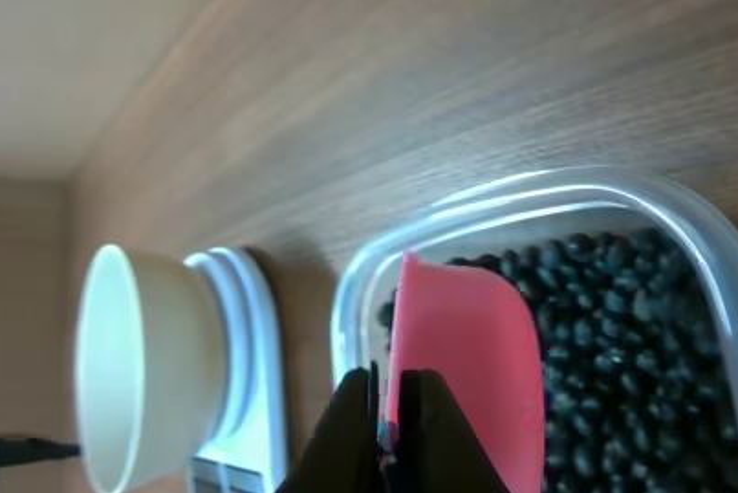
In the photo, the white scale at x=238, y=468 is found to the left of the gripper.
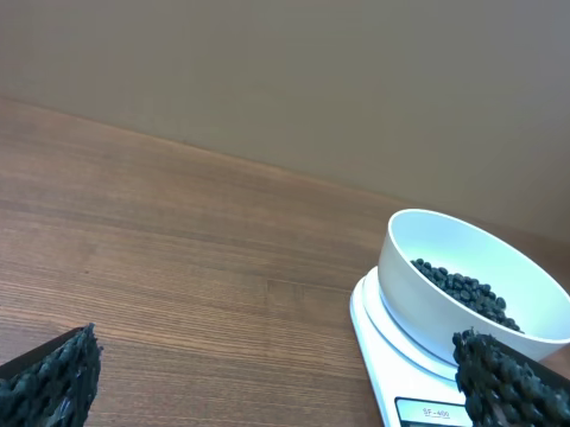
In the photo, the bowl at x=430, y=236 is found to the right of the gripper.
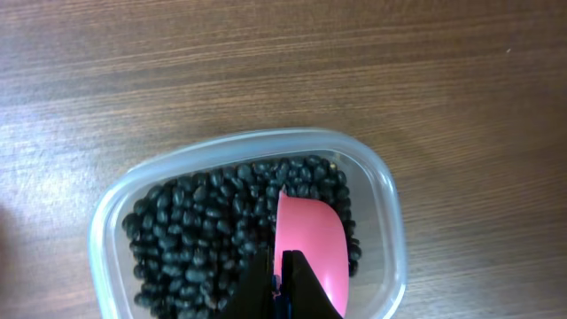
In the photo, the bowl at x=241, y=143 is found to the left of the gripper.
